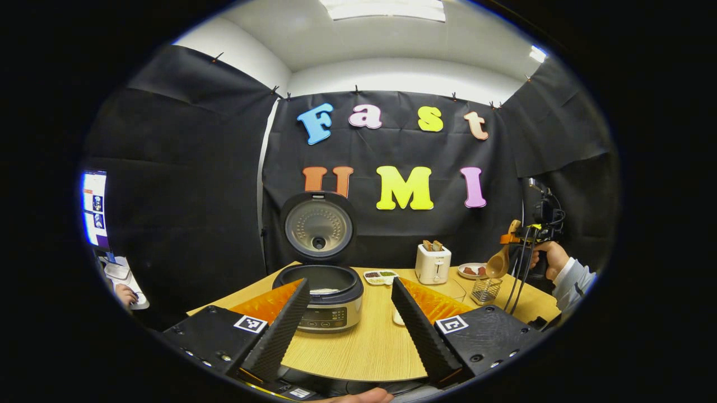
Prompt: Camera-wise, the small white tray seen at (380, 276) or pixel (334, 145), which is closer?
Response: The small white tray seen at (380, 276)

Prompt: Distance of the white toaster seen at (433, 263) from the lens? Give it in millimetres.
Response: 643 millimetres

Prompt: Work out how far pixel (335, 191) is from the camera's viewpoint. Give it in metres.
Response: 1.091 metres

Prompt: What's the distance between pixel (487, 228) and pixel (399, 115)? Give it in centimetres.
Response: 105.9 centimetres

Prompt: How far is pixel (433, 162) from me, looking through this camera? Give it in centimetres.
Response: 106.4 centimetres

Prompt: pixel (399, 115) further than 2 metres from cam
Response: No

